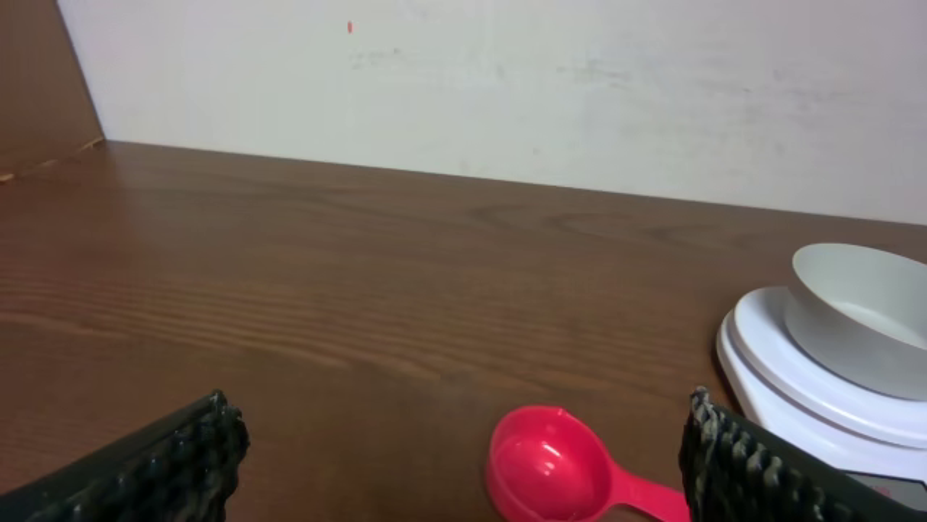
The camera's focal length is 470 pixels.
Determine the left-right offset of the scoop from the fingertips. Measure in inches.
right by 1.9 inches

lateral delta fingertips to the scale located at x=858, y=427
Measure in inches.
right by 8.7 inches

Tell me the along-axis distance from the gripper's tips to the scale. Measure in inches.
4.9 inches

Forward distance along the approach axis, fingertips to the bowl located at x=858, y=289? Measure in inches.
8.4 inches

Need the left-right offset of the bowl located at x=858, y=289 wrt the fingertips. Measure in inches.
right by 10.8 inches

how far is the scoop in front of gripper along the direction its pointing
Measure in inches.
4.1 inches

